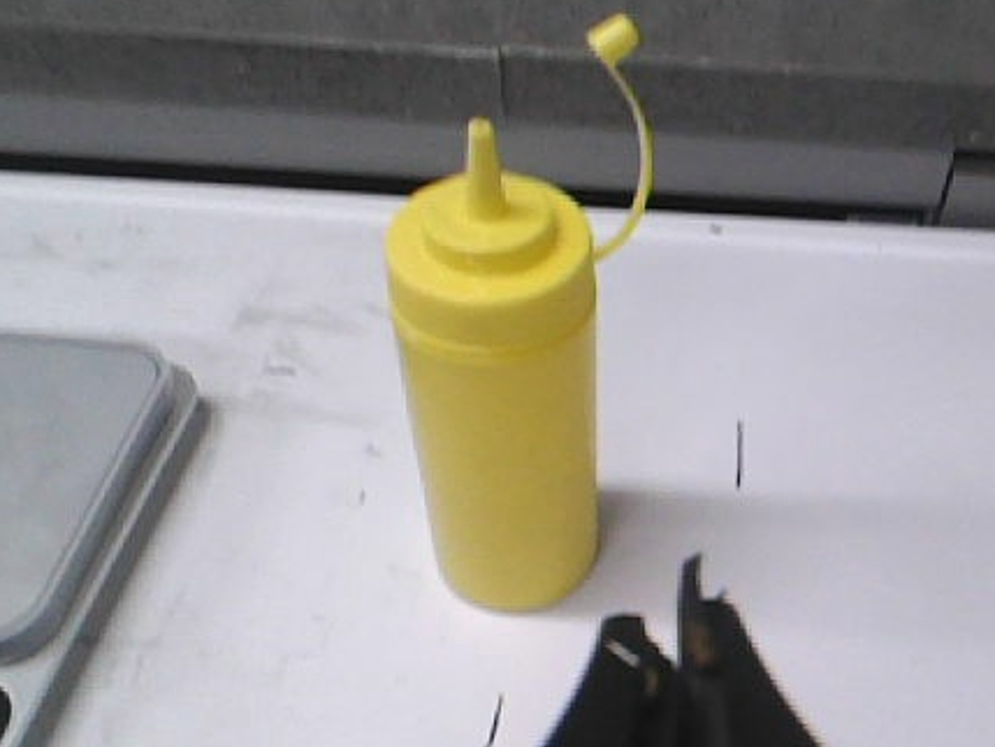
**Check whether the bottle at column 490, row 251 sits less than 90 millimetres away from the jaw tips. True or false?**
False

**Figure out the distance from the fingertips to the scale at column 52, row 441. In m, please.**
0.390 metres.

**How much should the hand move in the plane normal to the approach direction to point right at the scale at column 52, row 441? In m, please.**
0.230 metres left, then 0.100 metres down.

